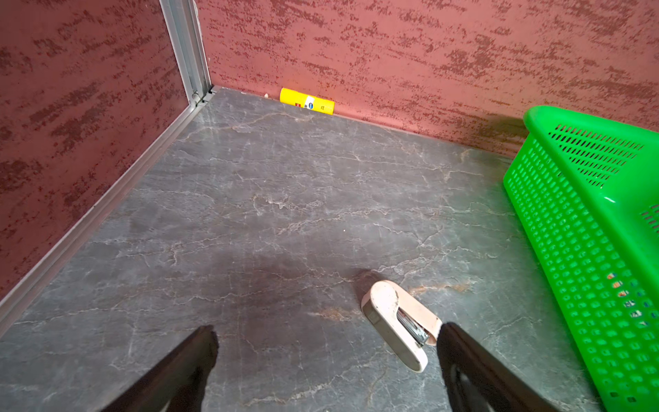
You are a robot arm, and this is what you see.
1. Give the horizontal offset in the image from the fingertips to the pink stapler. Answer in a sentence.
It comes to 5.6 centimeters right.
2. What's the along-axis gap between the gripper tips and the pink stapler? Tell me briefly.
Close to 6.4 centimeters.
